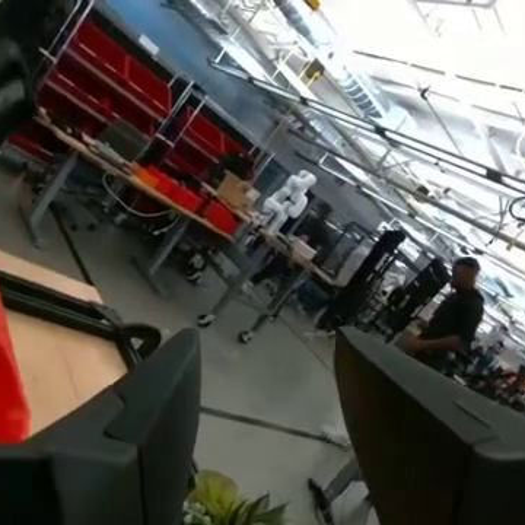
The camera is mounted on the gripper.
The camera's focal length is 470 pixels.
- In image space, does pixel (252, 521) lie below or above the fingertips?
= below
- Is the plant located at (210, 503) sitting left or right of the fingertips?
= left
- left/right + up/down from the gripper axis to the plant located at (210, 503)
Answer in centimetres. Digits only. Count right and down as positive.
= -2.1, 31.8
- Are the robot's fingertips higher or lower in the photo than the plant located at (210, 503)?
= higher
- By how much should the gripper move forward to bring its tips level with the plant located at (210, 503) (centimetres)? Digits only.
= 24.5
